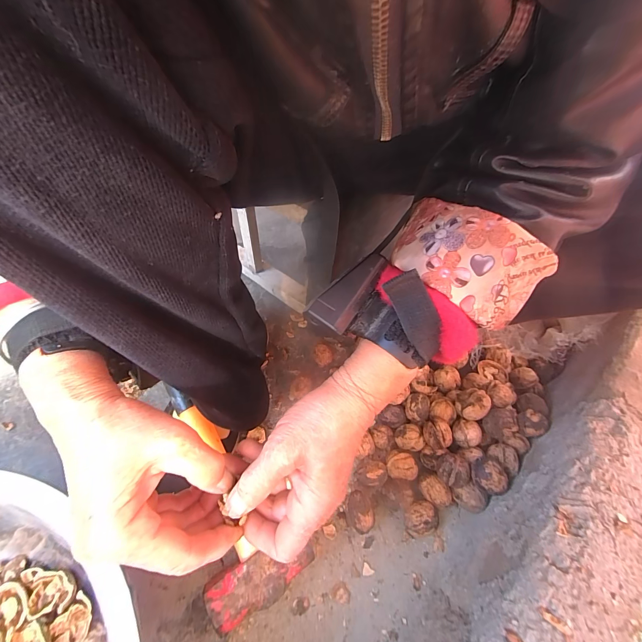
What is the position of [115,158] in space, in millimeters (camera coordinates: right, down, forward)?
(-72, -57, 108)

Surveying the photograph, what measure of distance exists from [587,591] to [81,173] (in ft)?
1.089

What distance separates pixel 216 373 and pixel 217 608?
0.182 m

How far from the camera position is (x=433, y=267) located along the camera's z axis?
0.634 ft

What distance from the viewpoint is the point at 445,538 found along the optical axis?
31.0 cm

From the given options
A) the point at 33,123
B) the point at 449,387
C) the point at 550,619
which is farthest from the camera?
the point at 449,387

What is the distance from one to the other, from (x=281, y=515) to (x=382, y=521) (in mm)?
168

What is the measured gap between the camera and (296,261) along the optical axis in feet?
1.971

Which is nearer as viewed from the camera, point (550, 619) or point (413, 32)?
point (413, 32)

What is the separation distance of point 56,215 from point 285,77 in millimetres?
113

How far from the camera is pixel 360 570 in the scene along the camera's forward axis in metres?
0.293

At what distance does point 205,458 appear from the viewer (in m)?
0.179

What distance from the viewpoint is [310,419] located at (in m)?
0.187

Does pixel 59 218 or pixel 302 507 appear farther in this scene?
pixel 302 507

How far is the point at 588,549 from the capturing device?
7.85 inches

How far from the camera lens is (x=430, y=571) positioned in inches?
11.60

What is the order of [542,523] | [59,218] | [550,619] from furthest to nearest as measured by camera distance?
1. [542,523]
2. [550,619]
3. [59,218]

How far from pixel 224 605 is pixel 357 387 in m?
0.210

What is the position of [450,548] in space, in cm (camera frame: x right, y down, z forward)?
(12.7, 22.3, 30.3)

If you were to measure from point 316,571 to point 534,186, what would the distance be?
1.180 ft

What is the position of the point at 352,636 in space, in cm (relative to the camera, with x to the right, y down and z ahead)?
(2.7, 27.0, 26.4)

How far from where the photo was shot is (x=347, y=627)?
0.268 metres
